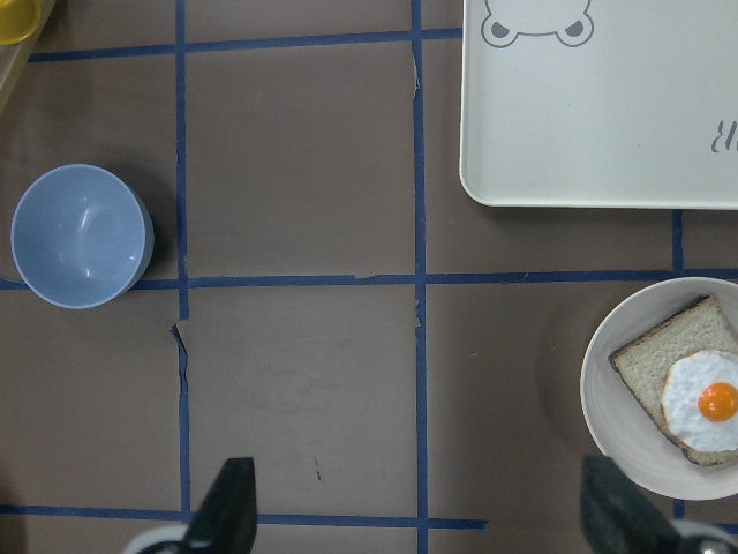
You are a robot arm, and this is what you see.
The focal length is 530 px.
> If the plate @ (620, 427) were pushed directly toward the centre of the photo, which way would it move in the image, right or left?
left
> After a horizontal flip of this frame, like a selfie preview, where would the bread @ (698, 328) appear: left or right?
left
